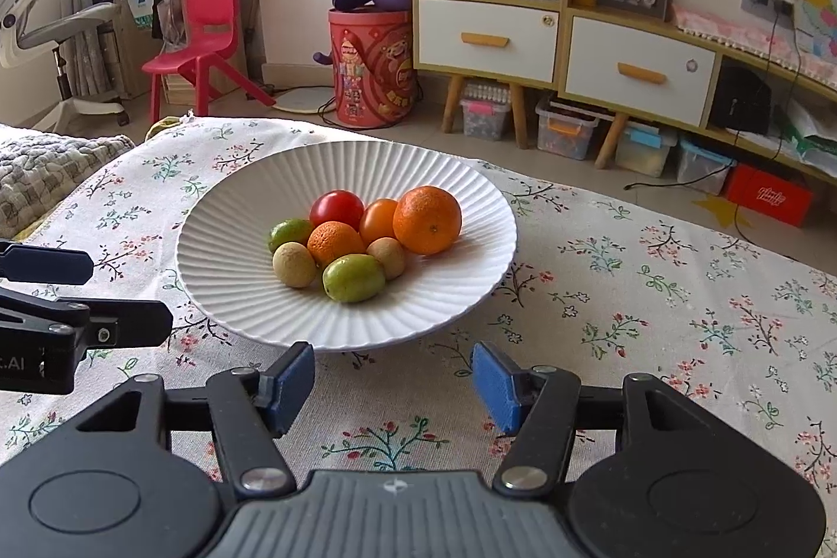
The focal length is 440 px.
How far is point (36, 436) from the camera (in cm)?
17.4
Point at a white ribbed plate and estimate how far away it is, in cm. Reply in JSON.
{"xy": [224, 263], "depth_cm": 25.3}
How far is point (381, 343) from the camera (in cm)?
18.9
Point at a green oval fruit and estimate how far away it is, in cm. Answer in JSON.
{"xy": [355, 276], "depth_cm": 23.7}
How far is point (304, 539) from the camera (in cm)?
4.4
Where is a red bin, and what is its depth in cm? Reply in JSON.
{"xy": [372, 44], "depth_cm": 111.9}
